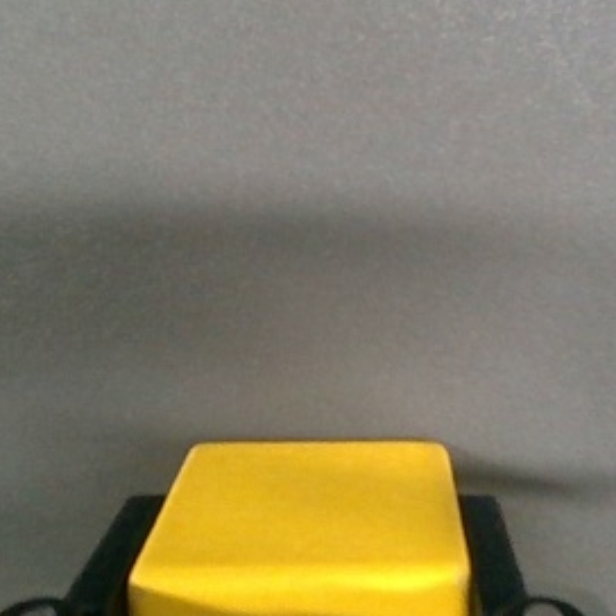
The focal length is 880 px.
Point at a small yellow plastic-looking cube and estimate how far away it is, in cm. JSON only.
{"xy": [302, 574], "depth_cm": 12.5}
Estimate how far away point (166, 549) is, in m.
0.13
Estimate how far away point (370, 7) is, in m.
0.16
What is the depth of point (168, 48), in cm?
16.0
